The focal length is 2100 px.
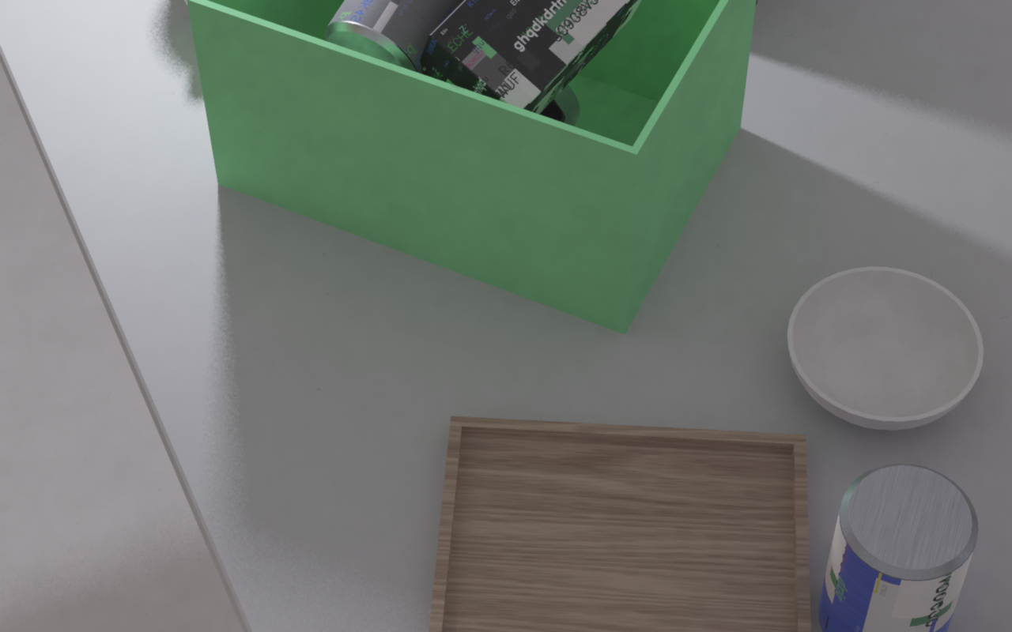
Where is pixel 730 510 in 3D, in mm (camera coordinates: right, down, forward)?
(134, 116, 1255)

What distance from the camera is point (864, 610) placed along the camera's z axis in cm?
114.4

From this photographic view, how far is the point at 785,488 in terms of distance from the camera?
1.26 metres

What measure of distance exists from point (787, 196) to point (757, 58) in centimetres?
13.1

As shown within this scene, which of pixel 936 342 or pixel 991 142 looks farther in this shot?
pixel 991 142

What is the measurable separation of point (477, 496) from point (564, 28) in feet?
0.94

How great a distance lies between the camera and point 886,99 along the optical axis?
4.813 ft

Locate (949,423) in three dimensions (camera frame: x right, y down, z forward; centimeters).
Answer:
(27.4, 6.6, 129.7)

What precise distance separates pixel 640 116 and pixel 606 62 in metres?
0.04

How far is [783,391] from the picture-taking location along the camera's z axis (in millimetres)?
1312

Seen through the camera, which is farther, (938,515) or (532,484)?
(532,484)

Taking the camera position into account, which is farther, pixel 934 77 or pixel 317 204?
pixel 934 77

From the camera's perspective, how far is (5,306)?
237.9 centimetres

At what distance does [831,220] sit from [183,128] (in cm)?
44.8

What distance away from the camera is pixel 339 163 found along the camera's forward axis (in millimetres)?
1341

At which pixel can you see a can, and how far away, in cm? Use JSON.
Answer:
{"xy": [898, 552], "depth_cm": 111.1}

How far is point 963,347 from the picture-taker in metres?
1.30

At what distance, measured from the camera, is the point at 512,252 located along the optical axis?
1329mm
